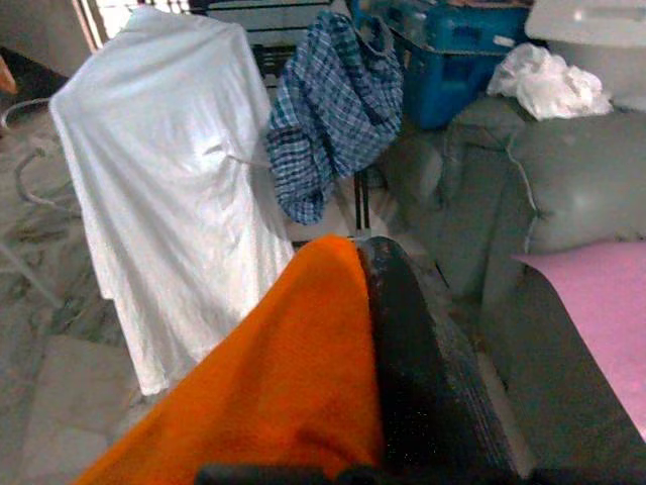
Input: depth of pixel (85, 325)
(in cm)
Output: about 109.0cm
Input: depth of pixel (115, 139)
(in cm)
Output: about 65.0cm
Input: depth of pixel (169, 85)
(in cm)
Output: about 69.5cm
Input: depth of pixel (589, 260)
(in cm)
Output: about 58.4cm
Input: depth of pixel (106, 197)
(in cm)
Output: about 66.6cm
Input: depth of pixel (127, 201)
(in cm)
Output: about 68.9cm
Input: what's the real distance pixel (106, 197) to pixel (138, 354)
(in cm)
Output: about 31.2cm
